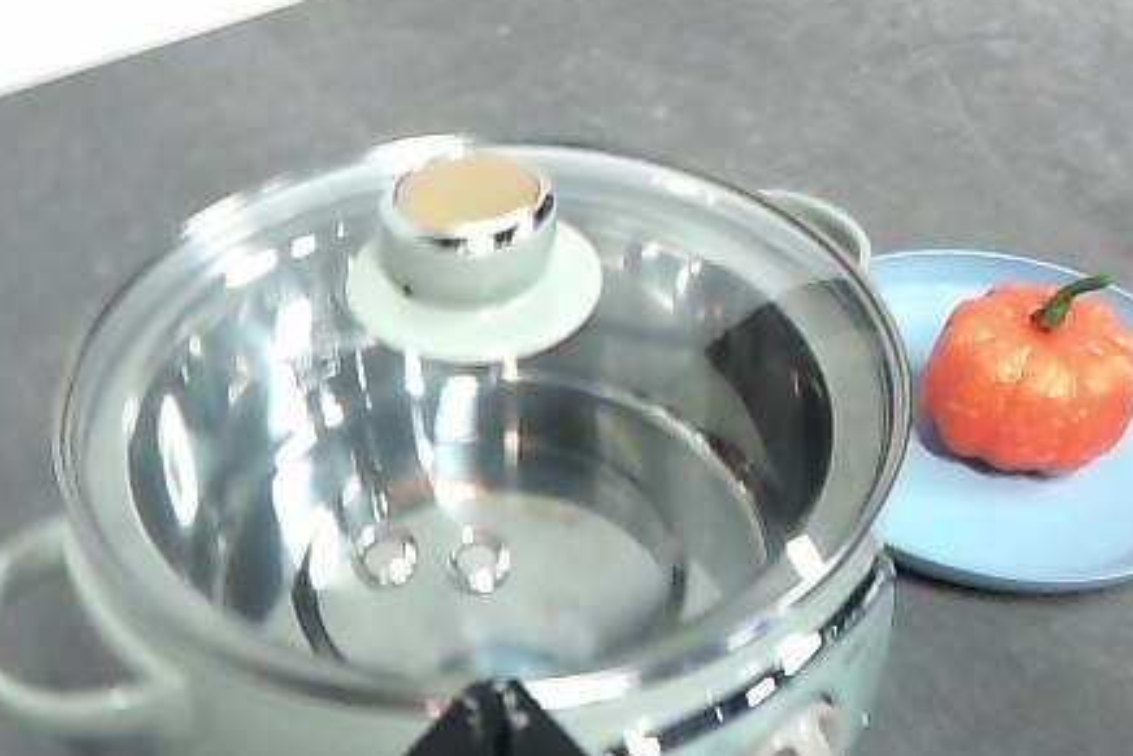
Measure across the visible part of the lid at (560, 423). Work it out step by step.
Real span ~ 23.6 cm
Edge pixels: (65, 403), (906, 437)
Apparent span = sqrt((906 - 65)**2 + (437 - 403)**2) = 842 px
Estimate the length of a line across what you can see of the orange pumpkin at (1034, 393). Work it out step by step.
Real span ~ 7.5 cm
Edge pixels: (1025, 285), (1041, 471)
Apparent span = sqrt((1041 - 1025)**2 + (471 - 285)**2) = 187 px
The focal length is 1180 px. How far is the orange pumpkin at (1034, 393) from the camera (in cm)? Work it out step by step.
Distance from the camera = focal length * real span / apparent span = 1180 * 7.5 / 187 = 47.3 cm
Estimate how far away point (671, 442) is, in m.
0.41
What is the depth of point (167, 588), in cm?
29.2
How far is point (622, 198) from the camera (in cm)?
40.3
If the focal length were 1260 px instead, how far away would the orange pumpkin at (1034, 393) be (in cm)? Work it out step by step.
Distance from the camera = focal length * real span / apparent span = 1260 * 7.5 / 187 = 50.5 cm
